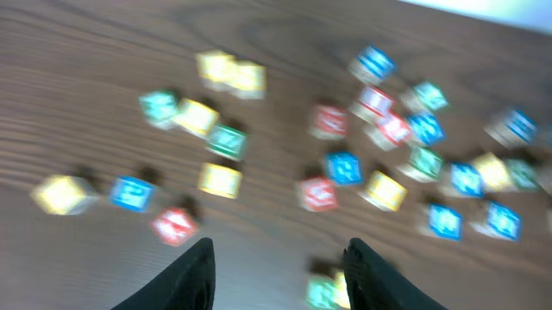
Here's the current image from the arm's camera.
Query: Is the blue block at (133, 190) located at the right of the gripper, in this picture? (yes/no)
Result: no
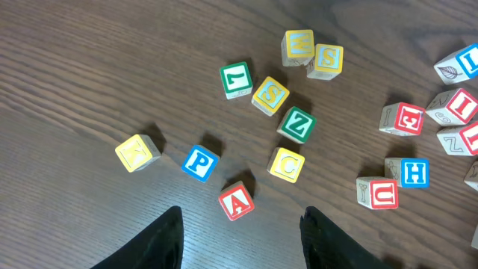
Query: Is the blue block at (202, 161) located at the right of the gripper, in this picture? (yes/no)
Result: no
